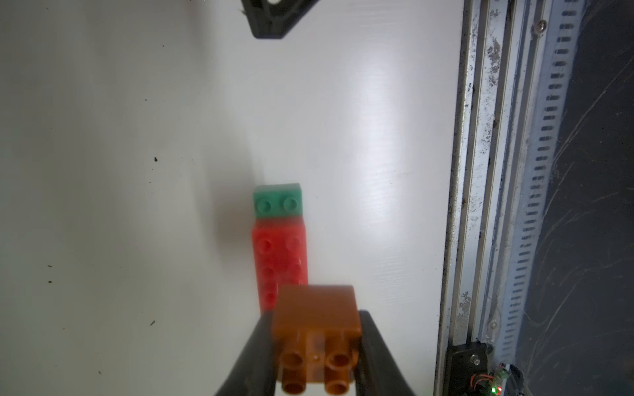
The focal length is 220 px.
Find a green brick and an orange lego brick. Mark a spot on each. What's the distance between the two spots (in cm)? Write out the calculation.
Green brick: at (278, 202), depth ≈ 14.4 cm
Orange lego brick: at (317, 329), depth ≈ 7.5 cm
Offset across the image ≈ 4.6 cm
Depth offset = 14.4 - 7.5 = 6.9 cm
Straight-line distance = √(offset across the image² + depth offset²) = √(4.6² + 6.9²) = 8.3 cm
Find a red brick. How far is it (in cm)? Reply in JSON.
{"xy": [279, 260], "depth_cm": 14.2}
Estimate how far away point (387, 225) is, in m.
0.266
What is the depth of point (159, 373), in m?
0.270
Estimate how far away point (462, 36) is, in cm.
22.3
